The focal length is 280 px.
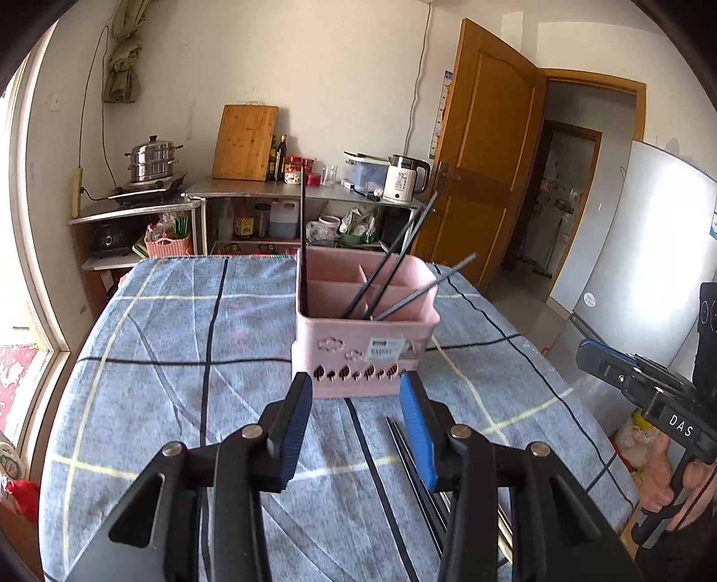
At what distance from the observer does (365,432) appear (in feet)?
0.891

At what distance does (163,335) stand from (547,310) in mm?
3085

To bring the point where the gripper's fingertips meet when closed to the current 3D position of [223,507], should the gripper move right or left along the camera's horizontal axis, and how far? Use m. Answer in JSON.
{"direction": "left", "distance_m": 0.030}

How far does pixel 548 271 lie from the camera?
337.8cm

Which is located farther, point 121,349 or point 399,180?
point 399,180

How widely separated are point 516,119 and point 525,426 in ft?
5.905

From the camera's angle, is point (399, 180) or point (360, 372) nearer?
point (360, 372)

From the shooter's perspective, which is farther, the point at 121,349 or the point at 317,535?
the point at 121,349

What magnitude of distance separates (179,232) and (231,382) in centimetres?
106.8

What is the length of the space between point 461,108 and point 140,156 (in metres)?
1.632

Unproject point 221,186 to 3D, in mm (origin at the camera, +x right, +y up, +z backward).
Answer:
(-618, 563, -1085)

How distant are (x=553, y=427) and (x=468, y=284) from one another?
0.420 meters

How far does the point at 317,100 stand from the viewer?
1222 millimetres

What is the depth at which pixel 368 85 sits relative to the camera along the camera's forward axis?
4.045 ft

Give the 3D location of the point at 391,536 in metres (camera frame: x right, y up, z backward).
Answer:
(0.033, -0.200, -0.178)

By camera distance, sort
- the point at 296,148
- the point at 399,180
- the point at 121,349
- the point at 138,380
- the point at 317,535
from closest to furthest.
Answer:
1. the point at 317,535
2. the point at 138,380
3. the point at 121,349
4. the point at 399,180
5. the point at 296,148

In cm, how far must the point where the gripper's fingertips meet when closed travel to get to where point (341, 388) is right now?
18.6

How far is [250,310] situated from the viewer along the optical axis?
407 millimetres

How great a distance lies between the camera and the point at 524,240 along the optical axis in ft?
9.913

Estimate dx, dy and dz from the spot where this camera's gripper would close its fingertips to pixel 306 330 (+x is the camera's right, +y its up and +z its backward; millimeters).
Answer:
(-44, 14, -122)

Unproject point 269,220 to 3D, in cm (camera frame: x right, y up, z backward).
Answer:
(-47.0, 48.7, -143.7)

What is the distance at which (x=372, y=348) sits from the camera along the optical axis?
0.915 ft

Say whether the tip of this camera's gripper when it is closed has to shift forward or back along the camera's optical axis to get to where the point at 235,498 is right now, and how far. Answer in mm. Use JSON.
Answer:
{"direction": "back", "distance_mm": 81}

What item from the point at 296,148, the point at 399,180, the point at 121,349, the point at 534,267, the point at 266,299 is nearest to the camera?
the point at 121,349

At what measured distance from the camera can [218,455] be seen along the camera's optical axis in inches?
2.51

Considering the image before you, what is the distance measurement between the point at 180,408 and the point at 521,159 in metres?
2.049

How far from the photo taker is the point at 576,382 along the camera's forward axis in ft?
2.627
